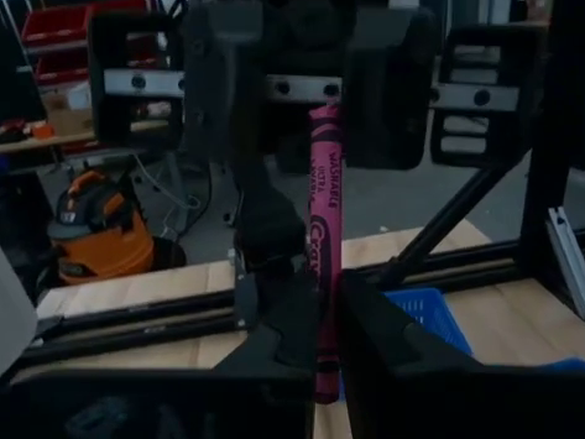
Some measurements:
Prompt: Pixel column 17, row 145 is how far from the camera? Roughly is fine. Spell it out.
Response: Two hundred thirty-two centimetres.

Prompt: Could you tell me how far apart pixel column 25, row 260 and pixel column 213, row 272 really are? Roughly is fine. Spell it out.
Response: One hundred ninety-seven centimetres.

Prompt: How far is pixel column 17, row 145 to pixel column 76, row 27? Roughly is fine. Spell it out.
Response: One hundred fifty-six centimetres.

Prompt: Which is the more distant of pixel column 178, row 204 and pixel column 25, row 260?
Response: Pixel column 178, row 204.

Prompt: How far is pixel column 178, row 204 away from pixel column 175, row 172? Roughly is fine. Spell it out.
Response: Twenty-six centimetres.

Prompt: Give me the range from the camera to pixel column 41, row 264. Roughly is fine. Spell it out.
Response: Two hundred centimetres.

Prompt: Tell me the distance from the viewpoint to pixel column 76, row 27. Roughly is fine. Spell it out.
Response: Three hundred thirty-two centimetres.

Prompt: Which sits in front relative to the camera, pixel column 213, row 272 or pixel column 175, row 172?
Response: Pixel column 213, row 272.

